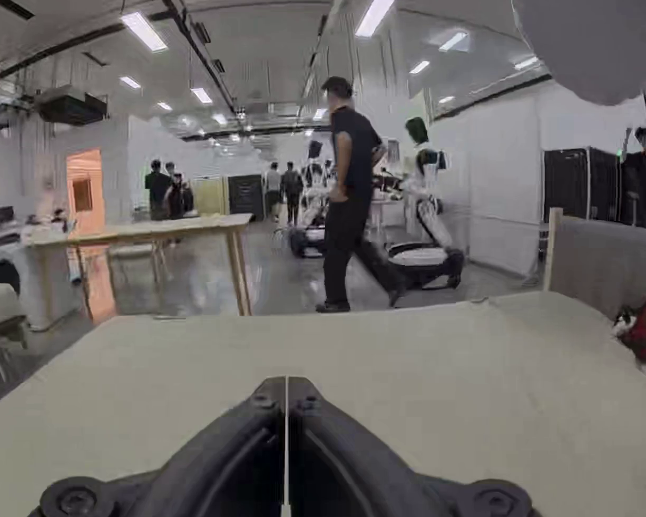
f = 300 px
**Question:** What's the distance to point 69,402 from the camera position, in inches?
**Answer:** approx. 19.9 in

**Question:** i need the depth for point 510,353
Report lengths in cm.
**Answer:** approx. 75.8 cm

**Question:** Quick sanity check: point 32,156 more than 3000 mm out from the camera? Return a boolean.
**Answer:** true

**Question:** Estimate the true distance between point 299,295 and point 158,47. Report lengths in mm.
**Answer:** approx. 4241 mm

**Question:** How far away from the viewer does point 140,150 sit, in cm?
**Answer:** approx. 588.9 cm

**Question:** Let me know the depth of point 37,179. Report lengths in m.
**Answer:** approx. 4.600 m

